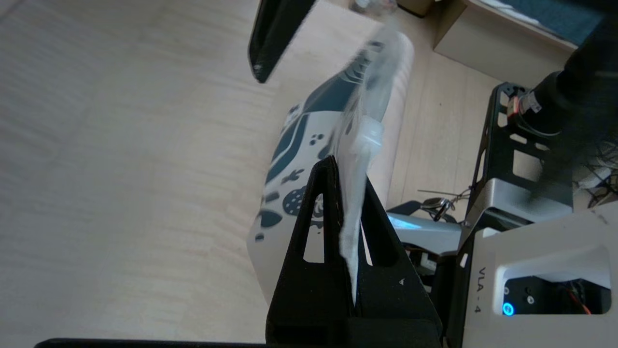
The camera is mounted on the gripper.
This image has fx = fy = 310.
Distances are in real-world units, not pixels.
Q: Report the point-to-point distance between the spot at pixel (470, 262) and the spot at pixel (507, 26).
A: 109.5 cm
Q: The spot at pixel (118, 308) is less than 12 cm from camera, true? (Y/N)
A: N
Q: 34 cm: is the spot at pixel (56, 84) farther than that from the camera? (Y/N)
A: N
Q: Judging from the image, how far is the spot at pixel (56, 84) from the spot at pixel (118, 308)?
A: 18.1 cm
